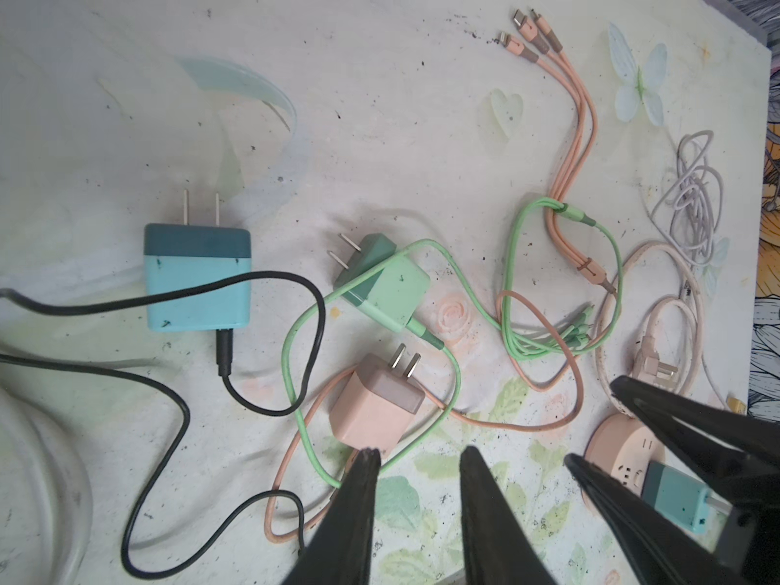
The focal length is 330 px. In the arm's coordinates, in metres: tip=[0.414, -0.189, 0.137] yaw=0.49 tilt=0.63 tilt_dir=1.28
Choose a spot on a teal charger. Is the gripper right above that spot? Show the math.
Teal charger: pixel (192, 254)
Going straight down, the gripper lands at: (324, 364)
Offset right in the picture: about -0.063 m
Offset up in the picture: about 0.061 m
Picture right, in the arm's axes = (cos(yaw), sin(yaw)) = (cos(0.49), sin(0.49)) = (0.882, 0.471)
Picture up, in the arm's axes = (-sin(yaw), cos(yaw)) = (-0.471, 0.882)
Move = offset right * picture right + offset up * picture up = -0.063 * (0.882, 0.471) + 0.061 * (-0.471, 0.882) = (-0.084, 0.024) m
Goal = tip + move = (0.414, -0.189) + (-0.084, 0.024) = (0.330, -0.165) m
Distance to move = sqrt((-0.084)^2 + 0.024^2) = 0.087 m
Lined up (within 0.02 m)? 0.087 >= 0.02, so no
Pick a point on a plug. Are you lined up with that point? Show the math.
Plug: pixel (378, 403)
Going straight down, the gripper lands at: (324, 364)
Offset right in the picture: about 0.025 m
Offset up in the picture: about -0.018 m
Picture right, in the arm's axes = (cos(yaw), sin(yaw)) = (cos(0.49), sin(0.49)) = (0.882, 0.471)
Picture up, in the arm's axes = (-sin(yaw), cos(yaw)) = (-0.471, 0.882)
Move = offset right * picture right + offset up * picture up = 0.025 * (0.882, 0.471) + (-0.018) * (-0.471, 0.882) = (0.031, -0.004) m
Goal = tip + move = (0.414, -0.189) + (0.031, -0.004) = (0.445, -0.193) m
Distance to move = sqrt(0.031^2 + (-0.004)^2) = 0.031 m
Lined up (within 0.02 m)? 0.031 >= 0.02, so no
